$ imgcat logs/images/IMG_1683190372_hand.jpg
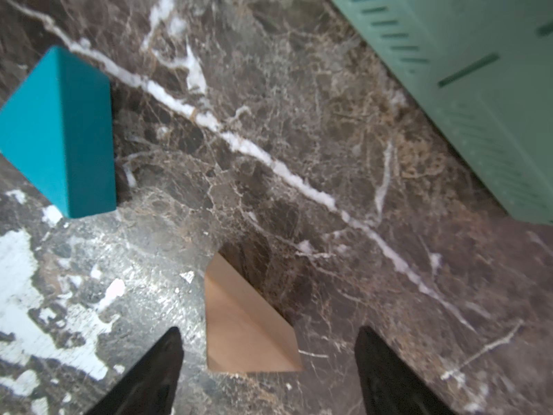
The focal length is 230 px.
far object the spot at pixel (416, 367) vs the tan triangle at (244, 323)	the spot at pixel (416, 367)
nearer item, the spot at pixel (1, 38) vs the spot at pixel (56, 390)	the spot at pixel (1, 38)
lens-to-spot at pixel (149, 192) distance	11.5 centimeters
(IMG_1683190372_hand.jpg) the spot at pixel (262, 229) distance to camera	12.1 centimeters
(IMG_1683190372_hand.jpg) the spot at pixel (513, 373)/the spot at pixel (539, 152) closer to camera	the spot at pixel (539, 152)
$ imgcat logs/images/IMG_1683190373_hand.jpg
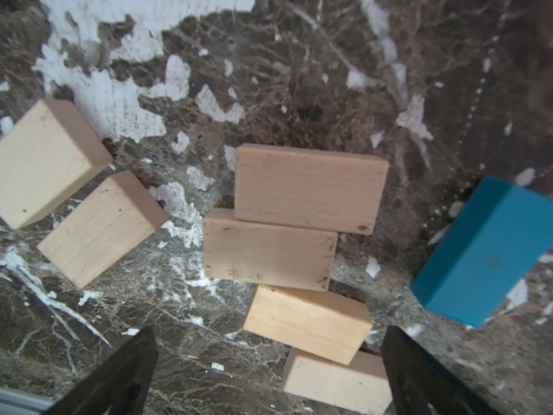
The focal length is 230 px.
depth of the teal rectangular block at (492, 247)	9.9 centimeters
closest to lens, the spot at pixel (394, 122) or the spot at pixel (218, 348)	the spot at pixel (394, 122)
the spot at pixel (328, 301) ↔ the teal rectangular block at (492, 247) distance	7.2 centimeters
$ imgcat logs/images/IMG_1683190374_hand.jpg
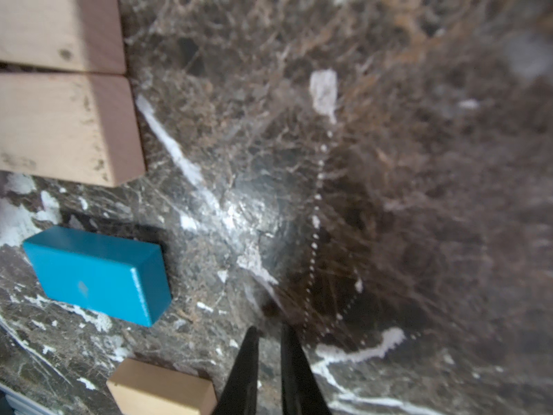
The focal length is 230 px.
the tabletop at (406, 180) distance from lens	6.4 centimeters
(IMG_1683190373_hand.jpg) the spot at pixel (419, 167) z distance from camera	10.5 centimeters
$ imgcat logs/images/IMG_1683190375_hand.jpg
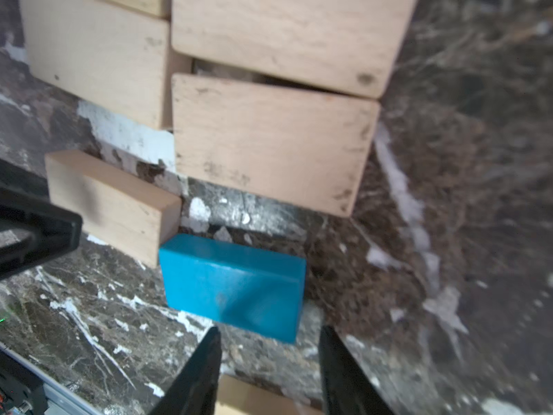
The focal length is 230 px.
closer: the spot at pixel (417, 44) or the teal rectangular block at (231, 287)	the spot at pixel (417, 44)
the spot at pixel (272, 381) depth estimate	12.4 centimeters
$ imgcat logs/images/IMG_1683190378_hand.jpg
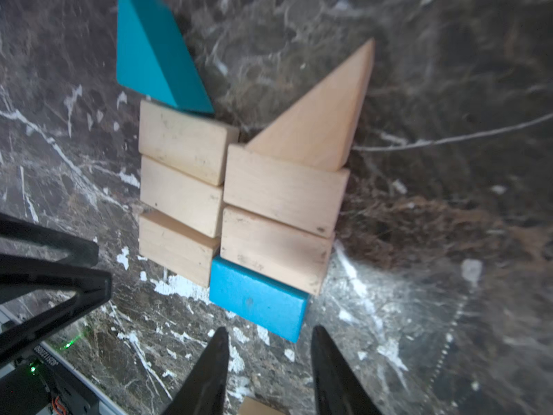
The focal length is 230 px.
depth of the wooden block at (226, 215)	13.0 centimeters
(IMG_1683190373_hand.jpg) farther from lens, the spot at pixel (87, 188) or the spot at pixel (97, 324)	the spot at pixel (97, 324)
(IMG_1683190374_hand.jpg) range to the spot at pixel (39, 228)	11.4 centimeters
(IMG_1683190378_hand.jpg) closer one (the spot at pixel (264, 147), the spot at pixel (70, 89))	the spot at pixel (264, 147)
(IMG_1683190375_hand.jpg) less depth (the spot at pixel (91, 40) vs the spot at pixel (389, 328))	the spot at pixel (91, 40)
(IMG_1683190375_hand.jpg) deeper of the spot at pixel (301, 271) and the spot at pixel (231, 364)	the spot at pixel (231, 364)
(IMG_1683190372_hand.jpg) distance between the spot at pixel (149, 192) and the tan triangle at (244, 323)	7.5 centimeters
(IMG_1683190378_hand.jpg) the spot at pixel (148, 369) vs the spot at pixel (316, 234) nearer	the spot at pixel (316, 234)
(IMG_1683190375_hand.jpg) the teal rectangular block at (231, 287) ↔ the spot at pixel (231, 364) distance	6.7 centimeters
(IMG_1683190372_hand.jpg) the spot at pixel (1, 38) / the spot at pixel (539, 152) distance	23.2 centimeters
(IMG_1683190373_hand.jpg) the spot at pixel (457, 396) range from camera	6.3 centimeters
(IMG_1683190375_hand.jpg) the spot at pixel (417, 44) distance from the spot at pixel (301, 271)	7.1 centimeters
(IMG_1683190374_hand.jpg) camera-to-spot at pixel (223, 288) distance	9.7 centimeters
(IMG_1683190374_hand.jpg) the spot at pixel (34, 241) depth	9.6 centimeters
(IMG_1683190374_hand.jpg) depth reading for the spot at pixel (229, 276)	9.4 centimeters
